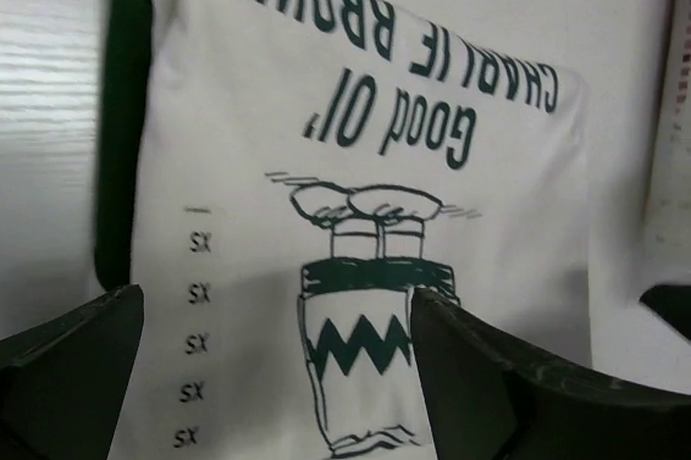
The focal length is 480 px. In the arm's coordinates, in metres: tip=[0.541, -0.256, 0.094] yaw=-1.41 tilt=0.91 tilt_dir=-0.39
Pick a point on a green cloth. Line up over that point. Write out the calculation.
Green cloth: pixel (127, 44)
Going straight down, the gripper lands at: (189, 262)
Error right in the picture ~ -0.027 m
Error up in the picture ~ 0.084 m
Picture right, in the arm's axes = (cos(yaw), sin(yaw)) = (cos(-1.41), sin(-1.41)) = (0.160, -0.987)
Picture up, in the arm's axes = (-sin(yaw), cos(yaw)) = (0.987, 0.160)
Move = error right * picture right + error up * picture up = -0.027 * (0.160, -0.987) + 0.084 * (0.987, 0.160) = (0.079, 0.040) m
Goal = tip + move = (0.541, -0.256) + (0.079, 0.040) = (0.620, -0.216) m
Length of the move = sqrt(0.079**2 + 0.040**2) = 0.089 m
Lined up before the move (within 0.02 m)? 0.089 >= 0.02, so no
